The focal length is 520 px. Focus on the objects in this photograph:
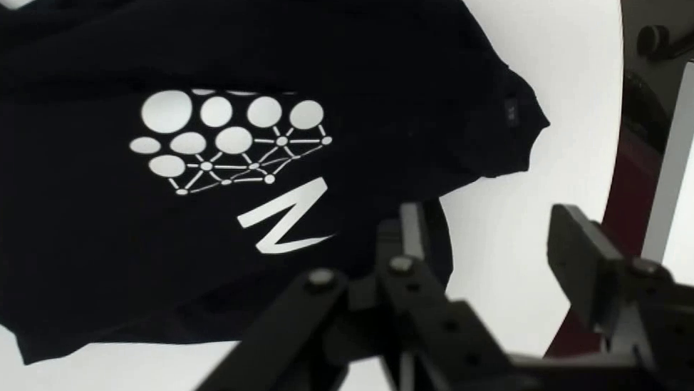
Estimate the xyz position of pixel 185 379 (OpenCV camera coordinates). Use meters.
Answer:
(-0.129, 0.149, 0.440)

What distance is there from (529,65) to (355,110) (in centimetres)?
13.4

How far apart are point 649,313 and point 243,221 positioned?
314 millimetres

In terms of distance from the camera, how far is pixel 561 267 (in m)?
0.154

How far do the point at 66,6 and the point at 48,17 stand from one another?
15 mm

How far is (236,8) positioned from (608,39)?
0.254 metres

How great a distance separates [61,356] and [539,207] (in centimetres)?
37.5

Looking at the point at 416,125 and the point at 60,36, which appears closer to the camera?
the point at 60,36

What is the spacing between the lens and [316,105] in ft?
1.056

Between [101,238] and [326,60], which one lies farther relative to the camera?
[101,238]

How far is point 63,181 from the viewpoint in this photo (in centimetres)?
33.5

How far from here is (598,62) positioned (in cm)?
36.2

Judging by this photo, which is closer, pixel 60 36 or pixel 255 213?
pixel 60 36

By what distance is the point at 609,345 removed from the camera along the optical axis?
4.76 inches

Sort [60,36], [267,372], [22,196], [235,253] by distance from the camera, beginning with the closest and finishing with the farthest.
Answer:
1. [267,372]
2. [60,36]
3. [22,196]
4. [235,253]

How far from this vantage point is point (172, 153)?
0.328m

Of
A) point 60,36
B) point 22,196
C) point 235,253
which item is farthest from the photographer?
point 235,253

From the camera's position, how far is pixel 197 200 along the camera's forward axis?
1.197ft

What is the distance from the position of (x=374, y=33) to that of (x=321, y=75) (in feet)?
0.138

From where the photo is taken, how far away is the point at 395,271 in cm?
12.5

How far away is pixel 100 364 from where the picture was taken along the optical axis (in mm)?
430

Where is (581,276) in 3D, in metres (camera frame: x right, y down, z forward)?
(0.064, 0.022, 0.138)

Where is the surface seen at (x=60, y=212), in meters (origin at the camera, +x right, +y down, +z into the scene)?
(-0.181, 0.010, 0.350)
